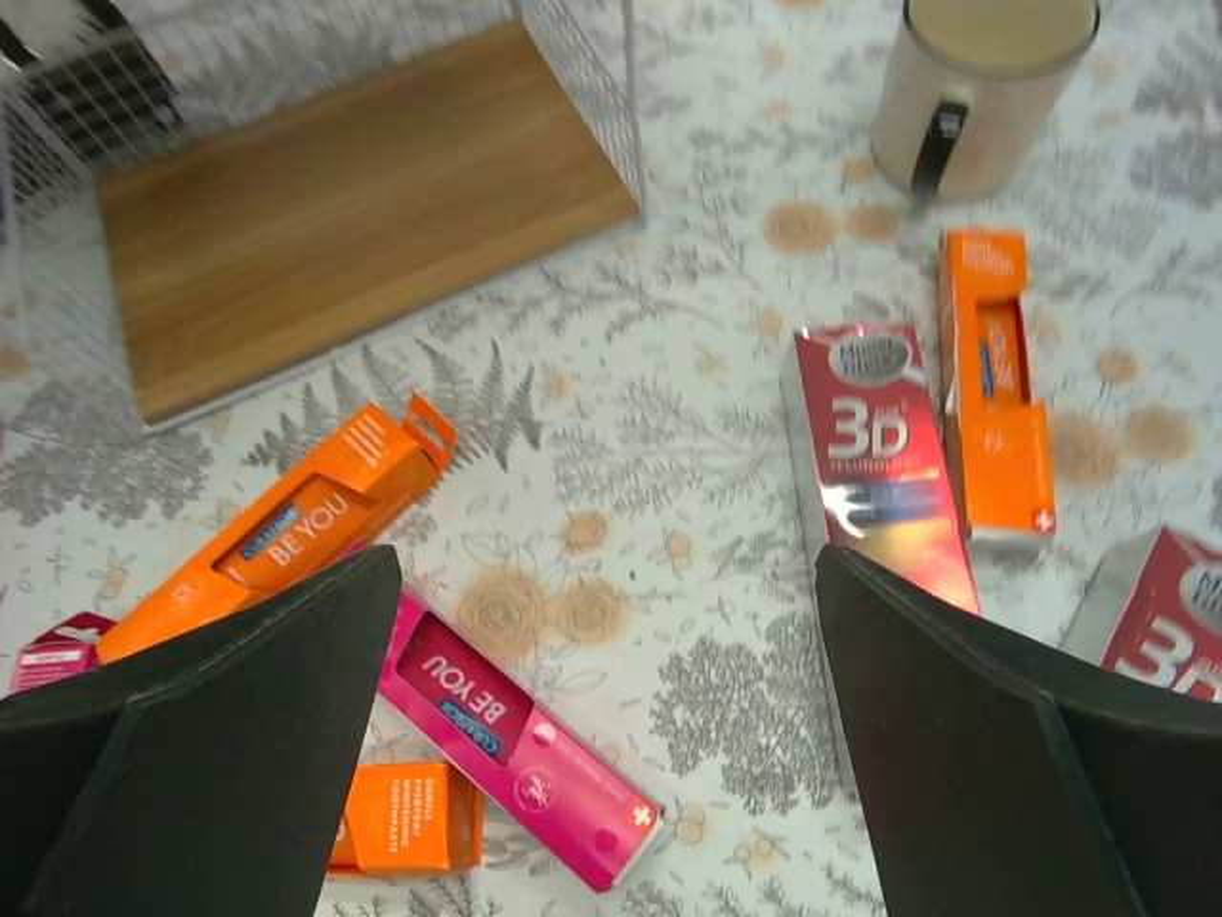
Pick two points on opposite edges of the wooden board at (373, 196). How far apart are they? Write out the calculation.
Physical span ≈ 28.5 cm
Endpoints: (119, 304), (575, 112)
Span in pixels = √((575 - 119)² + (304 - 112)²) = 495 px
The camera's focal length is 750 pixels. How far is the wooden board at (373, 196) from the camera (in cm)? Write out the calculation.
Depth = focal length · physical span / span in pixels = 750 · 28.5 / 495 = 43.2 cm
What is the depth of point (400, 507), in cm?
36.4
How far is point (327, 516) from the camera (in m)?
0.349
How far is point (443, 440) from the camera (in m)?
0.368
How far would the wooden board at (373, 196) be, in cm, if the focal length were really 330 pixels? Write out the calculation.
Depth = focal length · physical span / span in pixels = 330 · 28.5 / 495 = 19.0 cm
